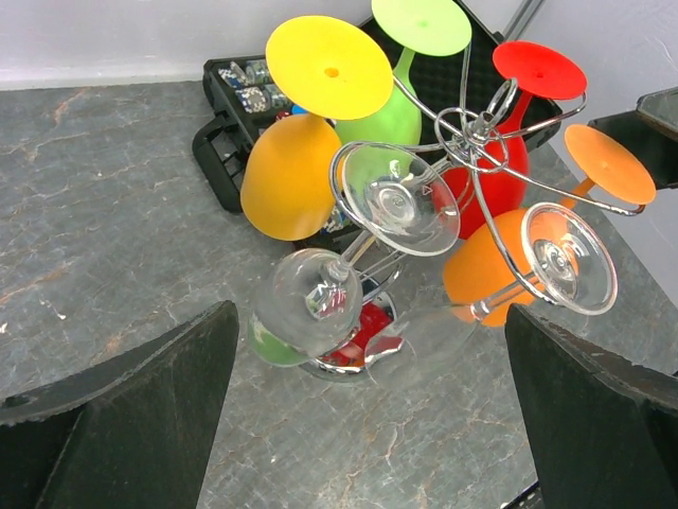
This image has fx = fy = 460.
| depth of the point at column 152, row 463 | 95 millimetres |
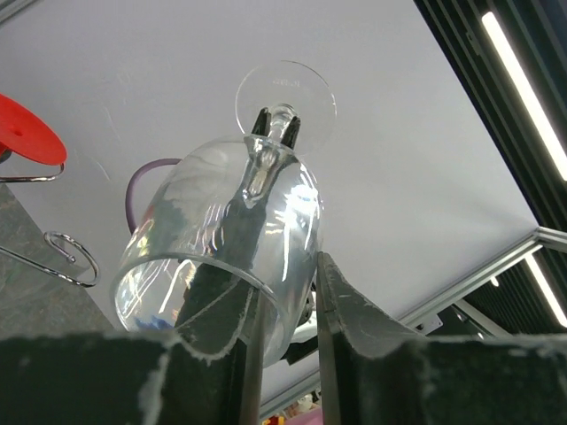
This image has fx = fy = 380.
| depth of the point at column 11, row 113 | 297 millimetres |
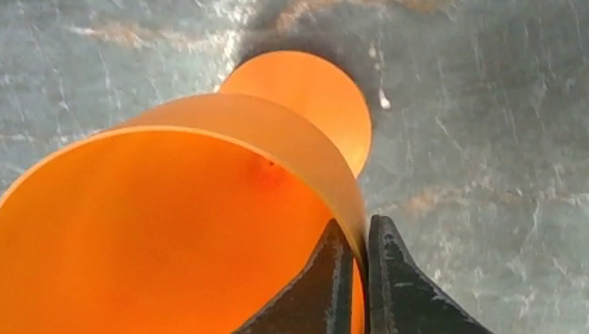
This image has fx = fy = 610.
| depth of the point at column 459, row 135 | 293 millimetres |
